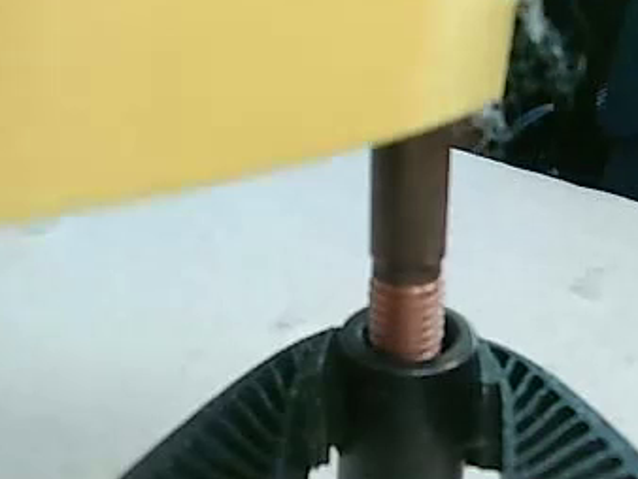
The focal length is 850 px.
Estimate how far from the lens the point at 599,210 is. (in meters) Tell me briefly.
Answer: Close to 0.436 m.
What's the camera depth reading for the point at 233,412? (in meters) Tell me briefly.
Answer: 0.110 m from the camera.
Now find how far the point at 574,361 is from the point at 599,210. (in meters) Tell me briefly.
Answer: ~0.130 m
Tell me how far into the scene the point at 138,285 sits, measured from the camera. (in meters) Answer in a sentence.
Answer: It's about 0.380 m away.
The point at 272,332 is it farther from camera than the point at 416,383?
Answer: Yes.
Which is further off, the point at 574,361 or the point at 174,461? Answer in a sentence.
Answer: I think the point at 574,361.
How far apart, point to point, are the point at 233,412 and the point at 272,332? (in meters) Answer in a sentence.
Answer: I'd say 0.242 m.
